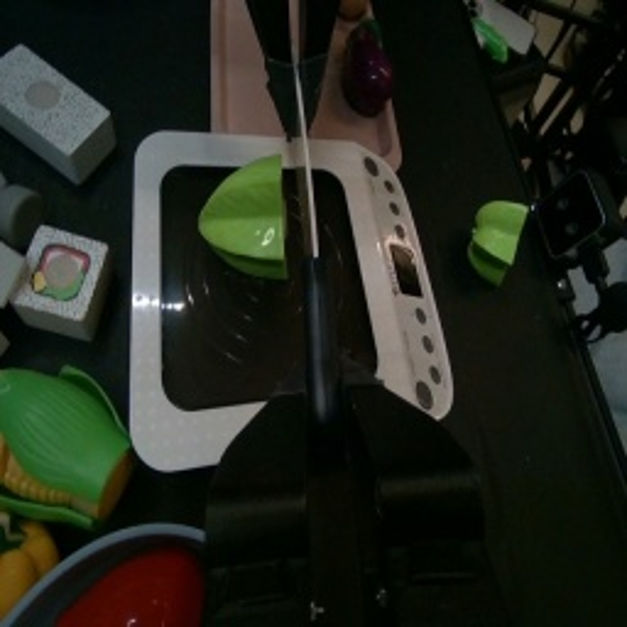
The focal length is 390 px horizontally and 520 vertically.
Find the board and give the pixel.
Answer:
(175, 344)

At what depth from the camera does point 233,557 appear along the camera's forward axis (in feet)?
0.229

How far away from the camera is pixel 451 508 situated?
0.240ft

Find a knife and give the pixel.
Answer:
(300, 148)

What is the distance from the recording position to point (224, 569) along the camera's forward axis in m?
0.070
